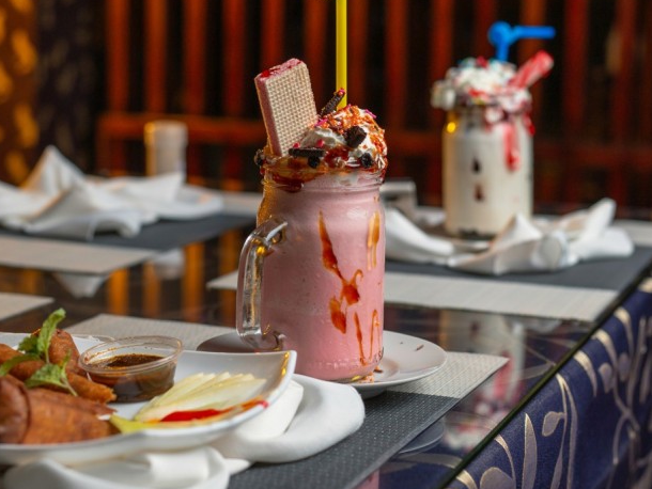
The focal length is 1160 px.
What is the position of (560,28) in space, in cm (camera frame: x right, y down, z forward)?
(89, -82, 440)

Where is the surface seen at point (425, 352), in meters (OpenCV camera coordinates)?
(0.09, 0.10, 1.04)

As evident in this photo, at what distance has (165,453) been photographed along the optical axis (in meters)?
0.73

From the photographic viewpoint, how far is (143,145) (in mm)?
3622

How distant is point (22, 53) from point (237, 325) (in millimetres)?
2806

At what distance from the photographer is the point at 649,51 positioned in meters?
3.18

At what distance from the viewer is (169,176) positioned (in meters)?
2.01

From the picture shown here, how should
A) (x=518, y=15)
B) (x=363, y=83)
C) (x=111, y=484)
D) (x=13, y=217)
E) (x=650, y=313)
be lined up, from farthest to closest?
(x=518, y=15), (x=363, y=83), (x=13, y=217), (x=650, y=313), (x=111, y=484)

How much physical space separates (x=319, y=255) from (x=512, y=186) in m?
0.78

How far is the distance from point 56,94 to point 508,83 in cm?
229

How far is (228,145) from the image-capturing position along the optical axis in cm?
344

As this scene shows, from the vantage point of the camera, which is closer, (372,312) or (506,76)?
(372,312)

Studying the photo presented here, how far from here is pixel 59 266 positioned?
5.02 feet

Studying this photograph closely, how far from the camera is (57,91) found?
143 inches

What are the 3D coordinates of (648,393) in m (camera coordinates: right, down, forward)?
(0.40, 0.18, 1.46)

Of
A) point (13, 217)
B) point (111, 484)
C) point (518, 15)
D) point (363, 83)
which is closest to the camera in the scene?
point (111, 484)

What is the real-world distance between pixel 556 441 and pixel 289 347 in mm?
251

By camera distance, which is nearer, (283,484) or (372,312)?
(283,484)

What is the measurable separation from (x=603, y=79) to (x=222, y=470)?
136 inches

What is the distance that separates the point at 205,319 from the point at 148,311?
0.08 meters

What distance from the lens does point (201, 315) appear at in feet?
4.22

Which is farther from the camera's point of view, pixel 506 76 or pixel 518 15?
pixel 518 15

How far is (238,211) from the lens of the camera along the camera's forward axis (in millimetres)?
2013
